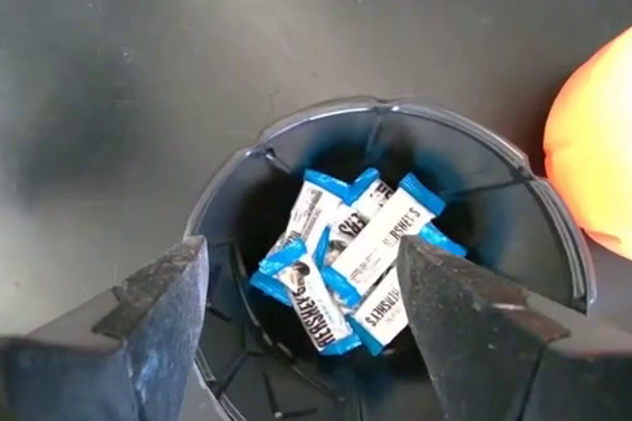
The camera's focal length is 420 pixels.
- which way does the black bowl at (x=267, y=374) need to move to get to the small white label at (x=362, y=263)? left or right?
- right
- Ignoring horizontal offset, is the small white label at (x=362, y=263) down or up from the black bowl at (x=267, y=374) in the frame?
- up
